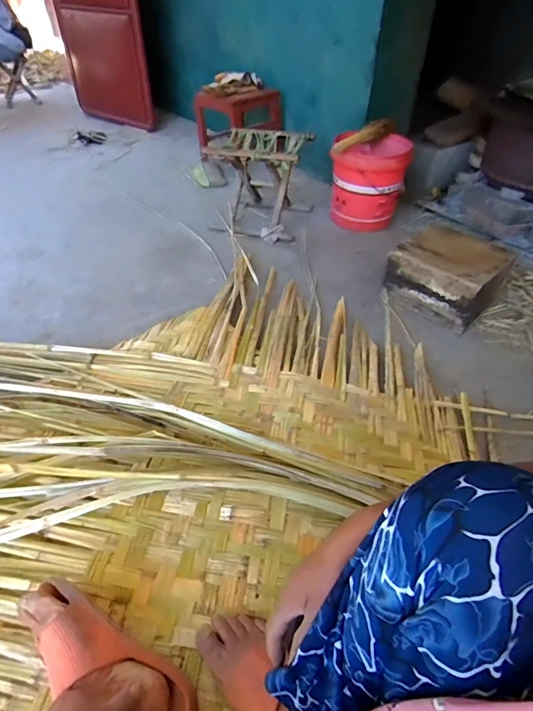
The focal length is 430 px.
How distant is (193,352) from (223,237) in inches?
25.39

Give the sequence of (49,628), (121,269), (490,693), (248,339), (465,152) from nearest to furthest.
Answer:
1. (490,693)
2. (49,628)
3. (248,339)
4. (121,269)
5. (465,152)

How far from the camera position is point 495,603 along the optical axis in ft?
0.846

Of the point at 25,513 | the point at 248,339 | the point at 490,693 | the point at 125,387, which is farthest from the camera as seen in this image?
the point at 248,339

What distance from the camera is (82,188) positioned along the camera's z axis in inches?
80.02

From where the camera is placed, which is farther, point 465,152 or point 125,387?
point 465,152

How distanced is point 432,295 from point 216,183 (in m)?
1.252

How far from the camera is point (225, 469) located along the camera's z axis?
2.416ft

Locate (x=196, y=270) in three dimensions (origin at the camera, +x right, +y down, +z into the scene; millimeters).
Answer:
(-223, -271, 1367)

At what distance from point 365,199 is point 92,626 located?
1435 mm

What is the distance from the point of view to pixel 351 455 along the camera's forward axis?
32.12 inches

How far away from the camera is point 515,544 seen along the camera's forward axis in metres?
0.254

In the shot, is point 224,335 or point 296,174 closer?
point 224,335

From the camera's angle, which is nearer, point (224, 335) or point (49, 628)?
point (49, 628)

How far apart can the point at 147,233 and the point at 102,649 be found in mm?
1338

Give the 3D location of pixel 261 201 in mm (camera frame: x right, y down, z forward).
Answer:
(-20, -643, 1783)

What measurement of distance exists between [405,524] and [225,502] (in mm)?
486

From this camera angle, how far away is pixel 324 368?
38.96 inches

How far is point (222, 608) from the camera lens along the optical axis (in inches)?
24.13

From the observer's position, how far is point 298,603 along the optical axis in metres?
0.418

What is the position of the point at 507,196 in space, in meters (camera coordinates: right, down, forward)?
(0.888, -0.588, 1.578)

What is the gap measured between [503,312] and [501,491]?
1104 mm

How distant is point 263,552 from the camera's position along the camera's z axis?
0.685 m
